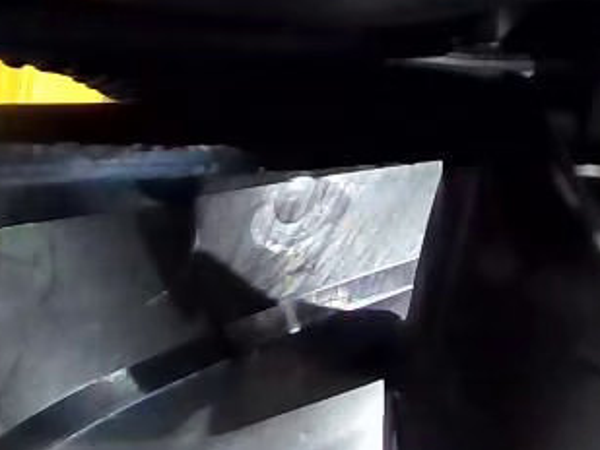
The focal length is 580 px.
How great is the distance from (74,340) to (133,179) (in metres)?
0.023

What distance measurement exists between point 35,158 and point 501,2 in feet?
0.158

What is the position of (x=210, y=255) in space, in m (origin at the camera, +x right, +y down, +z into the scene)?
(-0.012, 0.004, 0.079)

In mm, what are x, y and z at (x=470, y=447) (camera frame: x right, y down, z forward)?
(20, 26, 69)

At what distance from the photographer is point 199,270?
7.9cm

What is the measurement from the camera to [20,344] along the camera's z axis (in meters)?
0.070

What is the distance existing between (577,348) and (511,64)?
0.030m

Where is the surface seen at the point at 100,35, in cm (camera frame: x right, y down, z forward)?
(-2.0, -1.9, 5.7)

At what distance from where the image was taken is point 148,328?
0.079 m

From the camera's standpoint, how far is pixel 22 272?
66 millimetres

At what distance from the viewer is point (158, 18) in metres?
0.053

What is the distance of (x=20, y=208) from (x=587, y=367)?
5.9cm

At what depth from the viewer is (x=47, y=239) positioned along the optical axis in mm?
66

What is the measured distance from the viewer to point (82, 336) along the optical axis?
7.3 centimetres

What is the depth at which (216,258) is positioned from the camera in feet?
0.261

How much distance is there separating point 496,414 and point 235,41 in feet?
0.160

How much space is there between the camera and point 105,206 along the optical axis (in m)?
0.066

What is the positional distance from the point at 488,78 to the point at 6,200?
5.4 cm
